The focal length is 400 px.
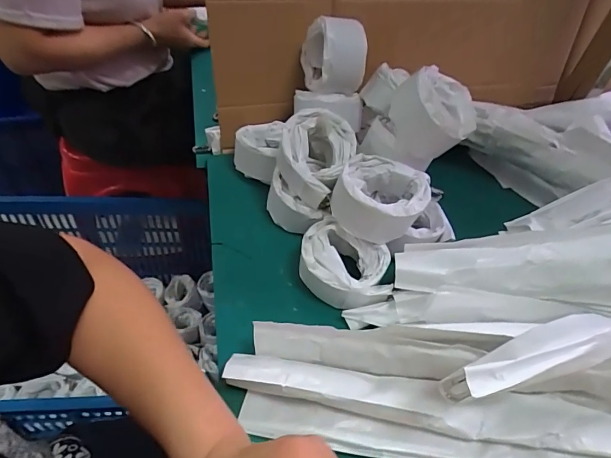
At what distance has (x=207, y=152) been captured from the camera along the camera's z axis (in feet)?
2.080

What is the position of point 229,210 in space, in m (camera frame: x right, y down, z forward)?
(-0.104, -0.025, 0.556)

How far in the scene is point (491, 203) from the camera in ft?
2.011

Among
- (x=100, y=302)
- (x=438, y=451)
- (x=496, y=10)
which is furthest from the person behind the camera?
(x=496, y=10)

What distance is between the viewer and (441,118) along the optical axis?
0.426 metres

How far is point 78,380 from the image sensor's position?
99.4cm

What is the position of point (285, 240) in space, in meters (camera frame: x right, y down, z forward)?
(-0.026, 0.015, 0.510)

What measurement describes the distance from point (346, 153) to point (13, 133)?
5.109 feet

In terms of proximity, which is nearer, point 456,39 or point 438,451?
point 438,451

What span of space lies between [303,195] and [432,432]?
0.278 m

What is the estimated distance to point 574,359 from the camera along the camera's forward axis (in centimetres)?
29.7

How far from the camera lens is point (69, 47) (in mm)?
711

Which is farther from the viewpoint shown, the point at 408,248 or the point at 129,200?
the point at 129,200

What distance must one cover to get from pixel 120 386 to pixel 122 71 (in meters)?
0.747

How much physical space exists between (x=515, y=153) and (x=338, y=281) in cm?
35.9

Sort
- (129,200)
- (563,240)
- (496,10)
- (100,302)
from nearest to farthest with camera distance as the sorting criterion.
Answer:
(100,302)
(563,240)
(496,10)
(129,200)

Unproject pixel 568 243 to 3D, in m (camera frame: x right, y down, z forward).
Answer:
(0.254, 0.014, 0.388)

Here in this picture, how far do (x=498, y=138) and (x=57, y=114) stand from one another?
98.4 cm

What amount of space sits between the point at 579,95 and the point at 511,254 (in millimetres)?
446

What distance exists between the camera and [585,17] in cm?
62.4

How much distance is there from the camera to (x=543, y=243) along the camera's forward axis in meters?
0.390

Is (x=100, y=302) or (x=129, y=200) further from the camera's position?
(x=129, y=200)

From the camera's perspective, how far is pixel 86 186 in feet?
3.441
